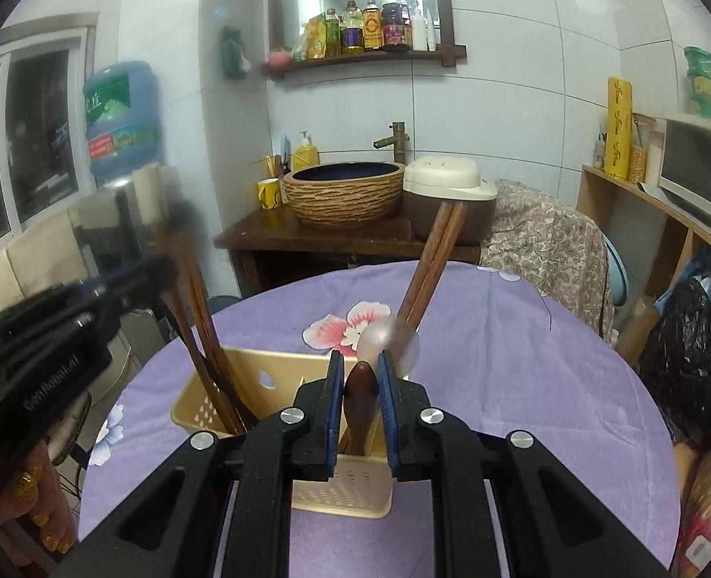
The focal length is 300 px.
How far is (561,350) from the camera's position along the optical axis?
0.348 meters

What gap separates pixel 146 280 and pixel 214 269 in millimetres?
1003

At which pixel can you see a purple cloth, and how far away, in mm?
(528, 359), 348 mm

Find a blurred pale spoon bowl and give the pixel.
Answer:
(390, 343)

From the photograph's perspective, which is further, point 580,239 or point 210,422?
point 580,239

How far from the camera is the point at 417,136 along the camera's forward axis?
0.973 meters

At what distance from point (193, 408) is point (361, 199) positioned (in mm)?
667

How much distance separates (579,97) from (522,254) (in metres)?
0.774

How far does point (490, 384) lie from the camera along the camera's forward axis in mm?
326

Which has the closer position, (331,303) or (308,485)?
(308,485)

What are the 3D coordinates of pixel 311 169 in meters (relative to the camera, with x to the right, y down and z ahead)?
(-0.155, -0.414, 0.962)

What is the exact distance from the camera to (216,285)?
1.055m

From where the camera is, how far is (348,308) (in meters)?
0.482

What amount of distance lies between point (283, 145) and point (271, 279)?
53.8 cm

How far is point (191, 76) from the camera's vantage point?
63.3 cm

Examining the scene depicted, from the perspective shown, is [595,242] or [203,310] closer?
[203,310]

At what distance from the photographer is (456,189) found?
0.593 metres

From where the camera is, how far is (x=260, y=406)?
0.714ft

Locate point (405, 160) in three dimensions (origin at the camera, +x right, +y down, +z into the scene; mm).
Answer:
(189, -486, 1032)
